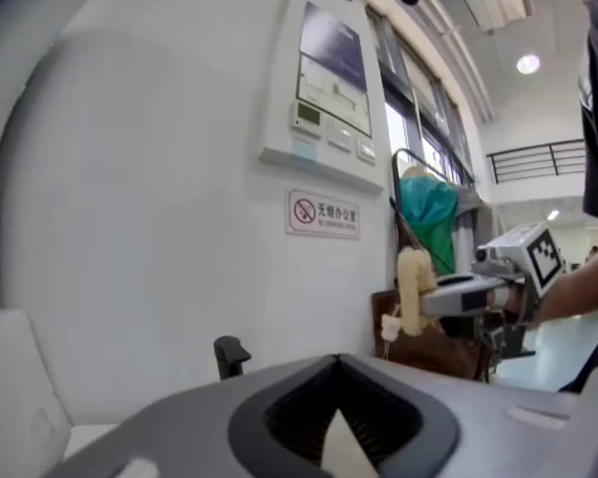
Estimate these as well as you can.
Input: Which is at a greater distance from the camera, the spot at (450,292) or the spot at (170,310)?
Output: Of the spot at (450,292) and the spot at (170,310), the more distant from the viewpoint is the spot at (170,310).
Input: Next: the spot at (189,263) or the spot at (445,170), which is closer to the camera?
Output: Of the spot at (189,263) and the spot at (445,170), the shallower in depth is the spot at (189,263).
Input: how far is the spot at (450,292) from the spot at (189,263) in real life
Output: The distance separating the spot at (189,263) and the spot at (450,292) is roughly 41.9cm.
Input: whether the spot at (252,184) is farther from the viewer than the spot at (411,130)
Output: No
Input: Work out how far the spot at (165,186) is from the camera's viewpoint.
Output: The spot at (165,186) lies at roughly 34.6cm from the camera.
